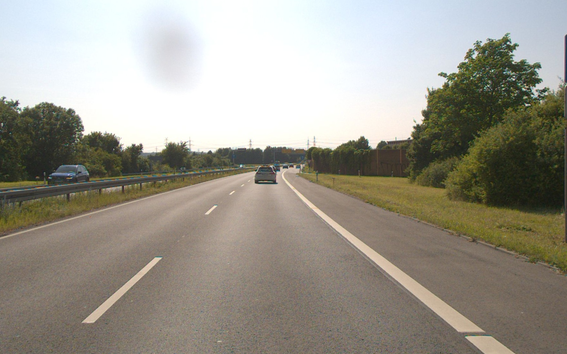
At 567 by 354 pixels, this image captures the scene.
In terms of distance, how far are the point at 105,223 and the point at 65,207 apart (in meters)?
4.28

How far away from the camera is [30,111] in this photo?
69.8m

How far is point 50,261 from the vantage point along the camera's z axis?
8868mm

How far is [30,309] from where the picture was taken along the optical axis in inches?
233

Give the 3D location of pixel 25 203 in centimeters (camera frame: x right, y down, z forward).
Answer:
(-738, 72, 1570)

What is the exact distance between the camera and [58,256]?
31.3 ft

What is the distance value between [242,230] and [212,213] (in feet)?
17.5

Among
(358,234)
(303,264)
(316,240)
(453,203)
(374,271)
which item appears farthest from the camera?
(453,203)

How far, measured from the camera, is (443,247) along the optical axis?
11018mm

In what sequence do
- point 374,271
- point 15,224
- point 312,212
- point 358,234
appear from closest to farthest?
point 374,271 → point 358,234 → point 15,224 → point 312,212

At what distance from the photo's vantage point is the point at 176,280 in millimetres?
7568

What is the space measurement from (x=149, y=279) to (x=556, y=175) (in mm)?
18351

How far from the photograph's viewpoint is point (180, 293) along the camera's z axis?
6798mm

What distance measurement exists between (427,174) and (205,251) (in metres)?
53.1

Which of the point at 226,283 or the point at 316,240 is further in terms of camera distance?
the point at 316,240

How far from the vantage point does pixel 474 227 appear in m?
14.4

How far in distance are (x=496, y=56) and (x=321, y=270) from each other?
28405 mm

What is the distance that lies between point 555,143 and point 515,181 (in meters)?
2.02

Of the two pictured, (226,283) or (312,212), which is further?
(312,212)

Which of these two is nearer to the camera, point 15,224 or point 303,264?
point 303,264

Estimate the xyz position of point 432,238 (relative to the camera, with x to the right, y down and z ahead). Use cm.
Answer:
(332, 131, 1244)

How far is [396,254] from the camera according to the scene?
33.1 ft

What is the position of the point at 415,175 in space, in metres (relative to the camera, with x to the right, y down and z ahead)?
(15.58, -0.21, 65.73)
